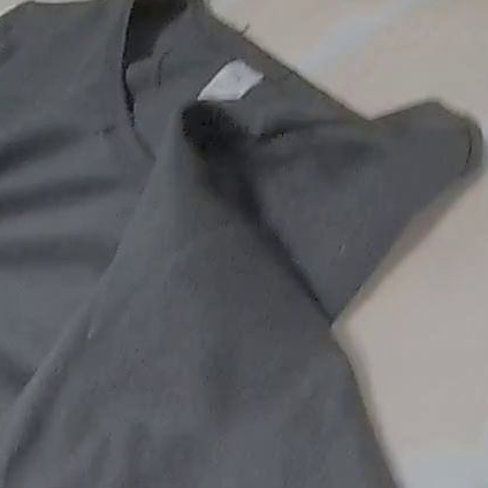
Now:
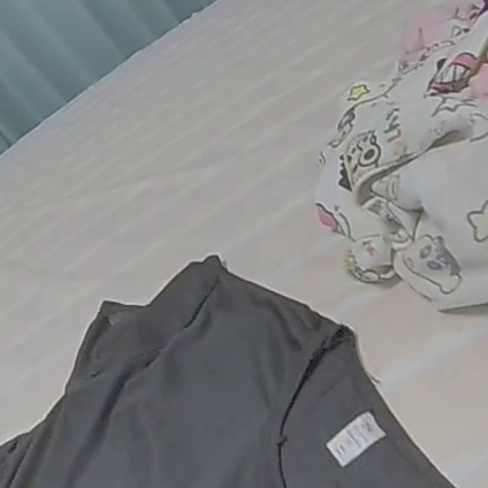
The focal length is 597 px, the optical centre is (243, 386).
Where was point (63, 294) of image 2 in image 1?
out of view
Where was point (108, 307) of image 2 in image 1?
out of view
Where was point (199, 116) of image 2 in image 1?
out of view
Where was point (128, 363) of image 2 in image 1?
out of view
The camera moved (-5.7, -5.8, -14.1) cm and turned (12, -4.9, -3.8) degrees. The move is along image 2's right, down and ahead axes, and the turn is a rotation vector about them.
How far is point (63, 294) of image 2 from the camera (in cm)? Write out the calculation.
Same point in image 1: out of view, so can't triangulate
Depth ≈ 66.0 cm
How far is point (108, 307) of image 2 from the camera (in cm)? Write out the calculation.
Same point in image 1: out of view, so can't triangulate
Depth ≈ 53.3 cm
